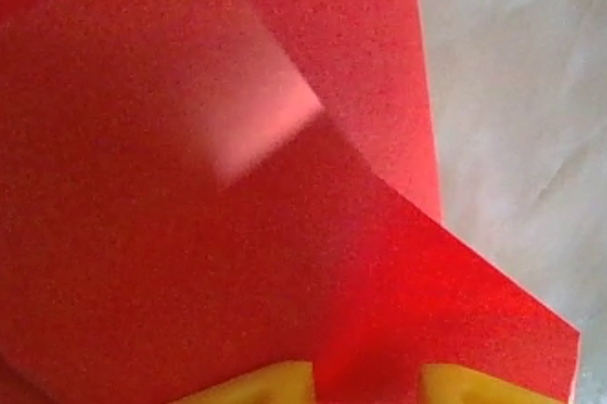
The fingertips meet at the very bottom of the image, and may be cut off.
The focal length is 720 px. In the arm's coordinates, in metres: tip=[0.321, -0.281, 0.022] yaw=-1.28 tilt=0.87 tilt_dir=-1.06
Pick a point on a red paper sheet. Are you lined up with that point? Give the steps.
Red paper sheet: at (154, 207)
Where the gripper would land if it went straight down: (340, 385)
Offset right in the picture ≈ -0.025 m
Offset up in the picture ≈ 0.032 m
Picture right, in the arm's axes = (cos(yaw), sin(yaw)) = (cos(-1.28), sin(-1.28)) = (0.287, -0.958)
Picture up, in the arm's axes = (-sin(yaw), cos(yaw)) = (0.958, 0.287)
Move = offset right × picture right + offset up × picture up = -0.025 × (0.287, -0.958) + 0.032 × (0.958, 0.287) = (0.023, 0.033) m
New position = tip + move = (0.321, -0.281) + (0.023, 0.033) = (0.344, -0.248) m
Distance to move = √(0.023² + 0.033²) = 0.040 m
Lined up (within 0.02 m)? 0.040 ≥ 0.02, so no
